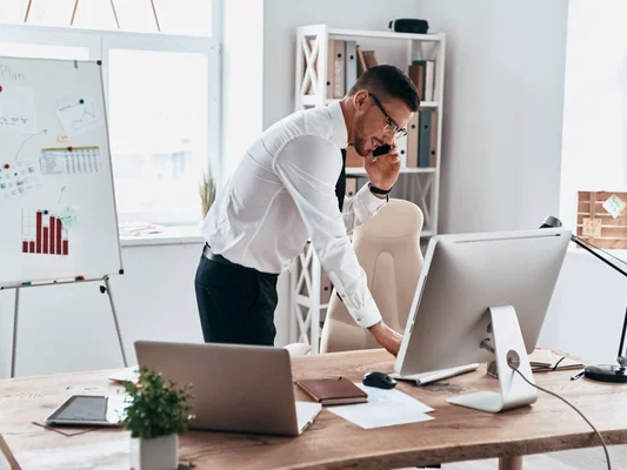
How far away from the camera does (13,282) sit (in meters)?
3.58

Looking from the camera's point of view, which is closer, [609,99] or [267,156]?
[267,156]

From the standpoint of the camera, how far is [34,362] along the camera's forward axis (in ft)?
13.9

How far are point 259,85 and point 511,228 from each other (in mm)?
1426

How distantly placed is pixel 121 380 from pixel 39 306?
2153 mm

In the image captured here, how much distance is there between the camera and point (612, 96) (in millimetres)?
4089

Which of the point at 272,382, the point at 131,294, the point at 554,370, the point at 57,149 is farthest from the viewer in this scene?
the point at 131,294

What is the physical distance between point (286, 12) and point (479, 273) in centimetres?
279

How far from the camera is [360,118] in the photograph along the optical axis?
2573 millimetres

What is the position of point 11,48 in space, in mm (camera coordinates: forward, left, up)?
(4290, 1444, 890)

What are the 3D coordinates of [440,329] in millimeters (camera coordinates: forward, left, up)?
(2045, -289, -215)

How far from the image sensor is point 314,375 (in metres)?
2.31

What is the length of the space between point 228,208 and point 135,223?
2083 mm

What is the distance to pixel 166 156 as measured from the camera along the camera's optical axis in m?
4.78

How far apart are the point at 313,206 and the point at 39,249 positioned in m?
1.64

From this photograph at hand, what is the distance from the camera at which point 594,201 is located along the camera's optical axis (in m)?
4.05

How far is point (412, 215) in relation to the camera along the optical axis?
11.1 ft

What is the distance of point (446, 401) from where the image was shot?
213cm

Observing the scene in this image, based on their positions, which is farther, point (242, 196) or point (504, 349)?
point (242, 196)

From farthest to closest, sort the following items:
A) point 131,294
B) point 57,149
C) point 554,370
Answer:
point 131,294 > point 57,149 > point 554,370

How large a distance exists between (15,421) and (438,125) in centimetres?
313

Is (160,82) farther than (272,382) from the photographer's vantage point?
Yes

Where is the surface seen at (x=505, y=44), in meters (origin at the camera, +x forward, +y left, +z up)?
(4.33, -0.92, 0.92)
